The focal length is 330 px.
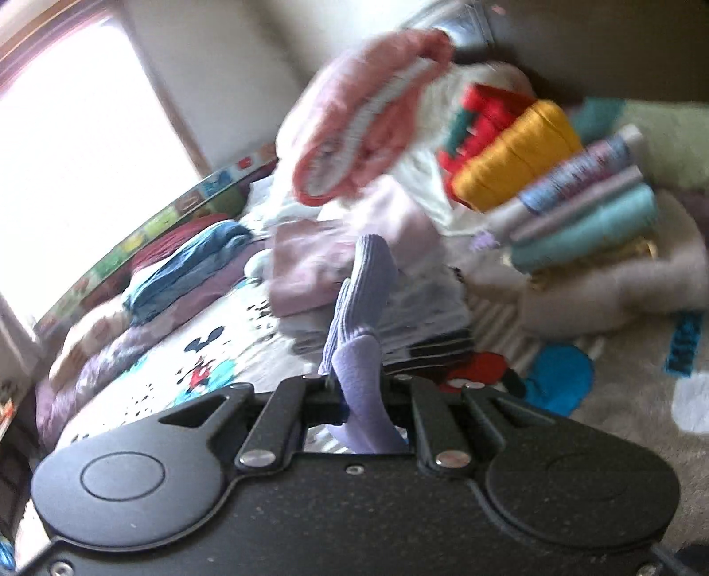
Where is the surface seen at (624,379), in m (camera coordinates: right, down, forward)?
(0.259, 0.092, 0.226)

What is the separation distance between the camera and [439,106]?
640mm

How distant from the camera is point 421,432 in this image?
71 millimetres

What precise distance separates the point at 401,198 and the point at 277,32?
1759 millimetres

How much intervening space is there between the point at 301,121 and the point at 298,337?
2.231 feet

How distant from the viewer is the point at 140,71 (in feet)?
3.796

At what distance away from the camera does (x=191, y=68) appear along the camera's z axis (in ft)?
4.208

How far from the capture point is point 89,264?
128.6 cm

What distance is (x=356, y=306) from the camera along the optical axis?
4.76 inches

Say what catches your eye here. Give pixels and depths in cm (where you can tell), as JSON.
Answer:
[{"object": "pink garment", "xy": [372, 115], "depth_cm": 71.8}, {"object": "cartoon-print cover", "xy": [213, 355], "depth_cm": 70.9}, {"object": "bright window", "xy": [80, 155]}, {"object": "lilac ribbed sock", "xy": [359, 301], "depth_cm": 12.1}]

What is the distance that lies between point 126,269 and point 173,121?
77.5 centimetres

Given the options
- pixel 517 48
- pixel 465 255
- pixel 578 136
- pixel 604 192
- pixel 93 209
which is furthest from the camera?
pixel 93 209

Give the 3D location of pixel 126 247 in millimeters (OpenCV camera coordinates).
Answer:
(-1097, -175, 1294)

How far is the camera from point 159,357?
0.886m

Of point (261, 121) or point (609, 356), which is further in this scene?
point (261, 121)

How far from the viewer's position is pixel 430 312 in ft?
1.184

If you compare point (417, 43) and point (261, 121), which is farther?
point (261, 121)

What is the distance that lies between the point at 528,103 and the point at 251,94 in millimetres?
1535
